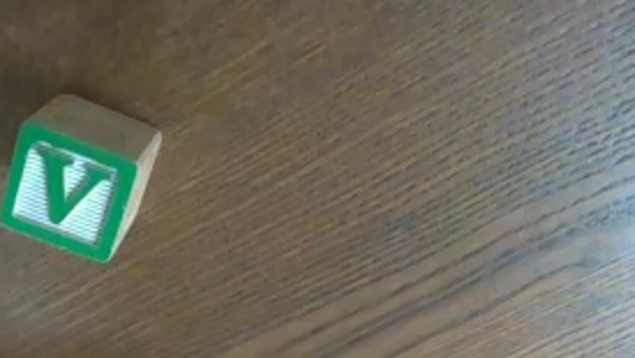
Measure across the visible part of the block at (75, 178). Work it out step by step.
True size ~ 3.9 cm
Endpoints: (54, 244), (100, 106)
Apparent size = sqrt((100 - 54)**2 + (244 - 106)**2) = 145 px
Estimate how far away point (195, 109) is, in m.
0.21
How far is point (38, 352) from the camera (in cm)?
23.8
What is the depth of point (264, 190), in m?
0.21
